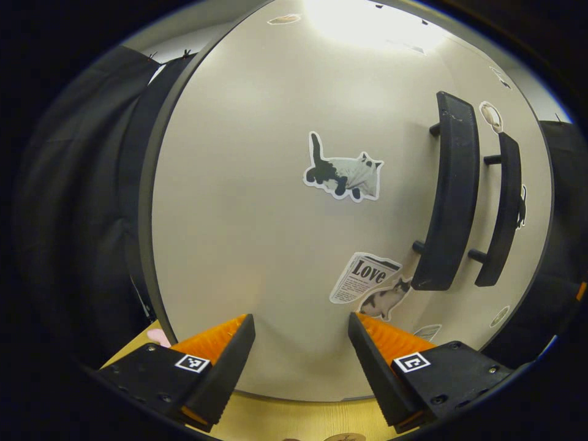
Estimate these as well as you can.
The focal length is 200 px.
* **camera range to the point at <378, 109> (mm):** 113
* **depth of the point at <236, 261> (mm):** 144
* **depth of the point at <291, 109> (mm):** 121
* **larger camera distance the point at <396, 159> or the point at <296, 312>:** point at <296, 312>
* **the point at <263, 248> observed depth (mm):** 139
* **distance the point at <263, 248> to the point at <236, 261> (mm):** 26
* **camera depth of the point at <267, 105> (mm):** 122
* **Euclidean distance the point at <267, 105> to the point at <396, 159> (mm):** 105
